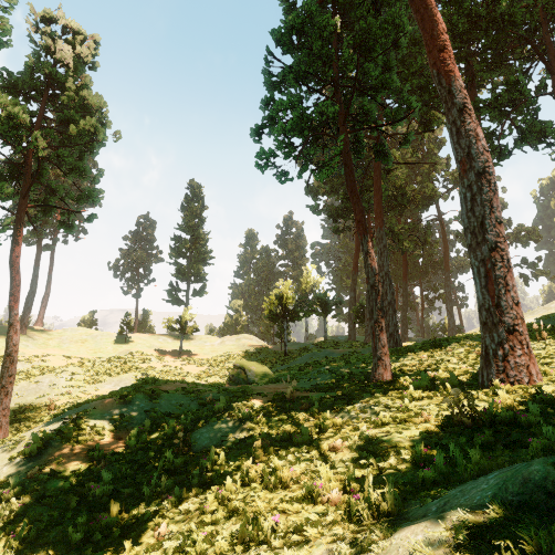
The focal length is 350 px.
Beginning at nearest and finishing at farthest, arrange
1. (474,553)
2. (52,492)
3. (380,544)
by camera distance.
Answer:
1. (474,553)
2. (380,544)
3. (52,492)

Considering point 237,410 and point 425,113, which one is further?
point 425,113

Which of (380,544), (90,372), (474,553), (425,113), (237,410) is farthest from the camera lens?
(425,113)

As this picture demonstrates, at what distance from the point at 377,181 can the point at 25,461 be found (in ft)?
87.8

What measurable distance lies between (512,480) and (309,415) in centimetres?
847

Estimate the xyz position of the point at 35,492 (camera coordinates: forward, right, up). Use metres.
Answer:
(8.83, -5.92, -5.21)

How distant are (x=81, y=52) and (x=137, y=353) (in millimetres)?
26024

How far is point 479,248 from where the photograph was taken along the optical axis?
36.9ft

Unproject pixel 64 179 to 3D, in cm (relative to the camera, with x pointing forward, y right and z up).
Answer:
(4074, -2562, 1185)

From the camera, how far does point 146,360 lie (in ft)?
101

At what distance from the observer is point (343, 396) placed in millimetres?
12675

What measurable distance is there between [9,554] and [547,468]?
8339mm

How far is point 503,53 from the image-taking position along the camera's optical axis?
79.6ft

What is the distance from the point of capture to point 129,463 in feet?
33.2

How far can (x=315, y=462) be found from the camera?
26.1 ft

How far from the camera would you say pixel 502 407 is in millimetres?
7744

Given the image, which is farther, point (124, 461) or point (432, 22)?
point (432, 22)

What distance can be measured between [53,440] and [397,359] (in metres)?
13.7

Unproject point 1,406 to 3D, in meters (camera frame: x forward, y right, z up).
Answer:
(16.31, -12.75, -5.88)

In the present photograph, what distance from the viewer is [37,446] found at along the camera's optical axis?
1086 cm

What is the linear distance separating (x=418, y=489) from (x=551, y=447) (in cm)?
238

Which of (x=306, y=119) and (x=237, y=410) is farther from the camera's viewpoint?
(x=306, y=119)

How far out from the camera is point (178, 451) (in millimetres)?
10616
